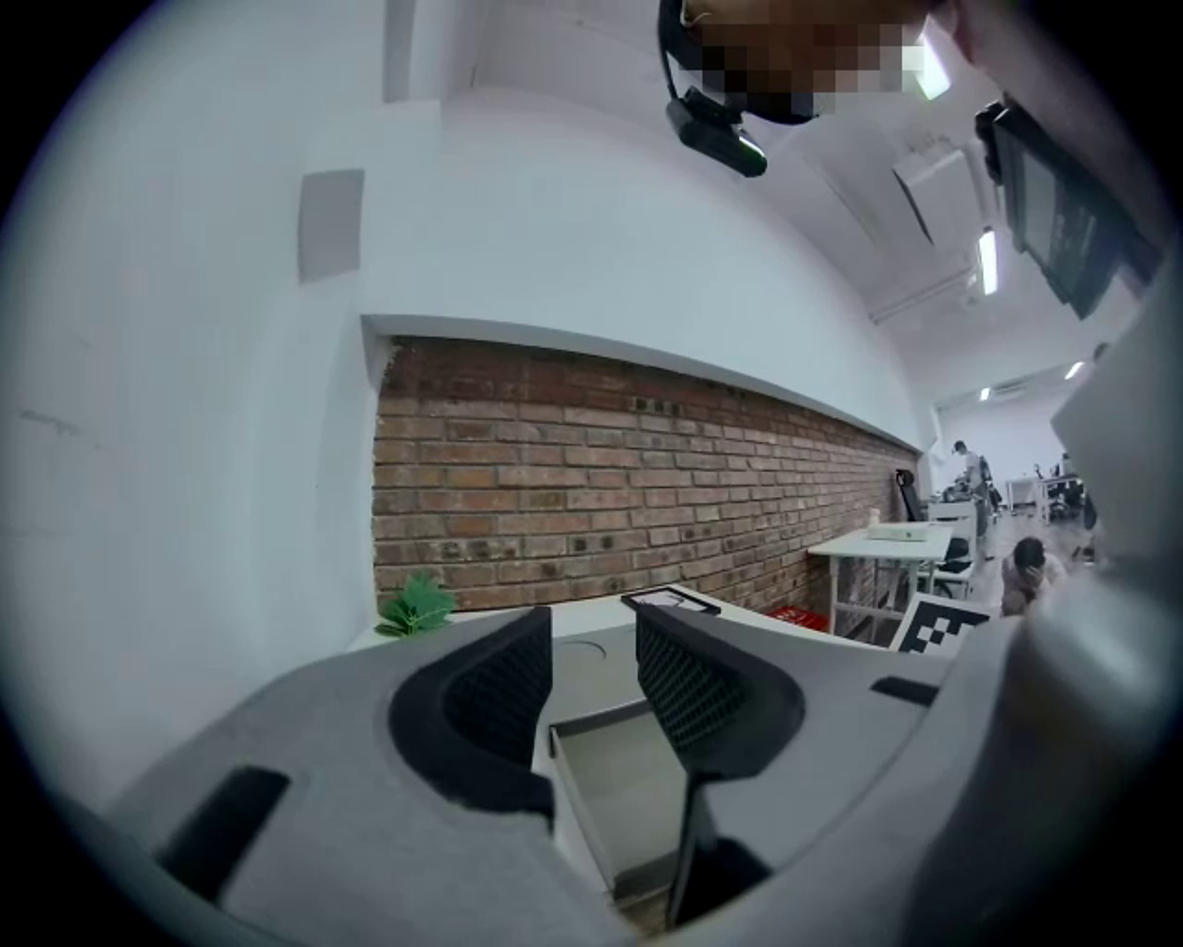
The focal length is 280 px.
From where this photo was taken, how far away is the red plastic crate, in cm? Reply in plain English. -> About 81.4 cm.
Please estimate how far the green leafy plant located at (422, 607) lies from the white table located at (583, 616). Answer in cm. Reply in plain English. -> About 33.7 cm, straight-line.
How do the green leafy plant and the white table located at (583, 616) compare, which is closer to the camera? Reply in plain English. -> The green leafy plant.
